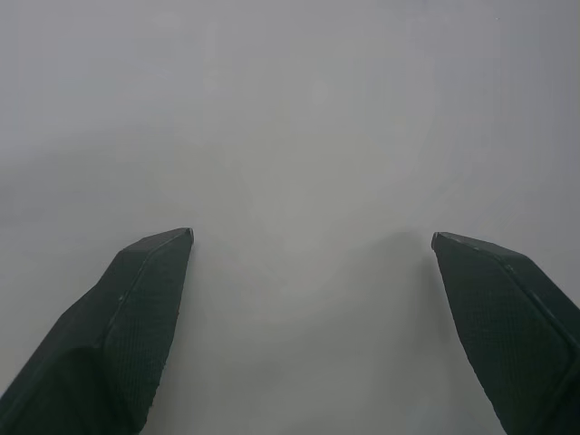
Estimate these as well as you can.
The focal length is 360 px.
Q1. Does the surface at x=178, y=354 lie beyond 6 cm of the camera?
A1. Yes.

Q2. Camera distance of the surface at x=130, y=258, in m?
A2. The depth is 0.071 m.

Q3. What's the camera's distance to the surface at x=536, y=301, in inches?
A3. That's 2.4 in.

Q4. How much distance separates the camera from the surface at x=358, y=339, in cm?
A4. Its depth is about 9.8 cm.

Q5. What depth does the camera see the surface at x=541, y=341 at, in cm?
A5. The surface at x=541, y=341 sits about 6.1 cm away.

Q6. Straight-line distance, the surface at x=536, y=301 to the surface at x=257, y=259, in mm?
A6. ~67 mm

